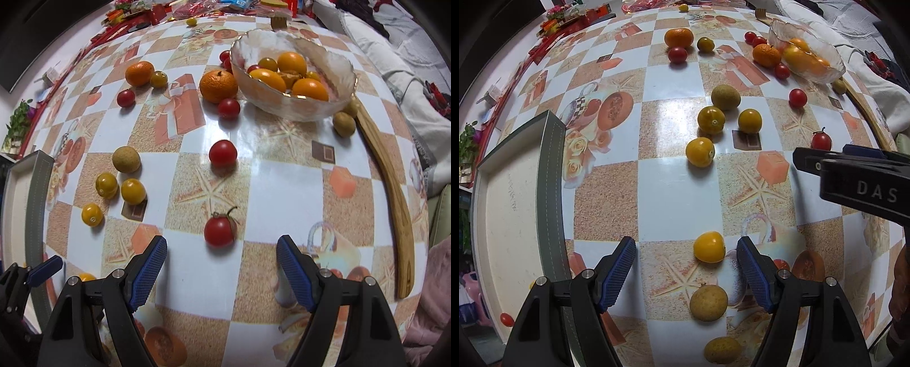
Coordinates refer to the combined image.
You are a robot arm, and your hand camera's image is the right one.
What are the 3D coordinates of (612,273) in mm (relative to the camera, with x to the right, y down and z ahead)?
(-38, 42, 77)

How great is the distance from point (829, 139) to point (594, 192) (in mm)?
224

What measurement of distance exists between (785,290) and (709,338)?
9.0cm

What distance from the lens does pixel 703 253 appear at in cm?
10.7

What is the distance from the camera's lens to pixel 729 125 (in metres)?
0.145

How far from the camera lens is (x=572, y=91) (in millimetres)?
174

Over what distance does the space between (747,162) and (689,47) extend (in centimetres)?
18.8

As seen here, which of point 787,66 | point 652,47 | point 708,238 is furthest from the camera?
point 652,47

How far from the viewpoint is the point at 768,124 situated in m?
0.144

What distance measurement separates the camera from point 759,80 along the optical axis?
15.9cm

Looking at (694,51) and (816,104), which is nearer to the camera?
(816,104)

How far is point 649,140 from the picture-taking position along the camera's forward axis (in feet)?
0.476

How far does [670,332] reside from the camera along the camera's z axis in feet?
0.351

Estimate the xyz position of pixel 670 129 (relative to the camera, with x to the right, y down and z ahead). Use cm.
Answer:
(-1.5, -5.6, 14.6)

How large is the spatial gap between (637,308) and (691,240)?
74 millimetres

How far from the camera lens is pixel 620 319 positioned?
0.111 meters

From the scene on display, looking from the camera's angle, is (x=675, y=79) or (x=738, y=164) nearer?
(x=738, y=164)

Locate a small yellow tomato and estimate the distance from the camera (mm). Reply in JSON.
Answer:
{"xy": [709, 246], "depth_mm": 106}
